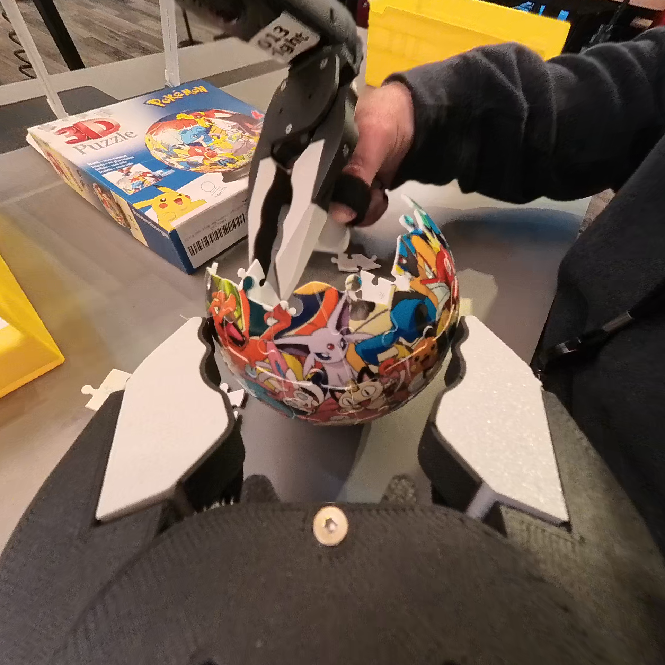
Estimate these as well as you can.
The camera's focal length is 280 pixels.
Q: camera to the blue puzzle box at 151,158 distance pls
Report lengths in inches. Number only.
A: 9.8
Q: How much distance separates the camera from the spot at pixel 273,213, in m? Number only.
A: 0.211
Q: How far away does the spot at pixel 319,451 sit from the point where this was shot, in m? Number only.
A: 0.180
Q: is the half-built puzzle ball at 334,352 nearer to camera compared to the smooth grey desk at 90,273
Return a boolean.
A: true
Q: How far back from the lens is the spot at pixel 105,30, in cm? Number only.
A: 249.0
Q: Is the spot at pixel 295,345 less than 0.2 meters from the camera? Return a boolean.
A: true
